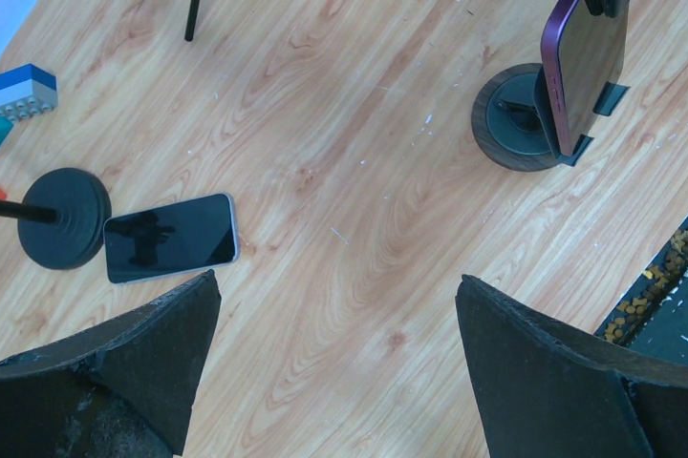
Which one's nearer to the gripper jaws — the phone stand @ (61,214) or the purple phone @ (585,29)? purple phone
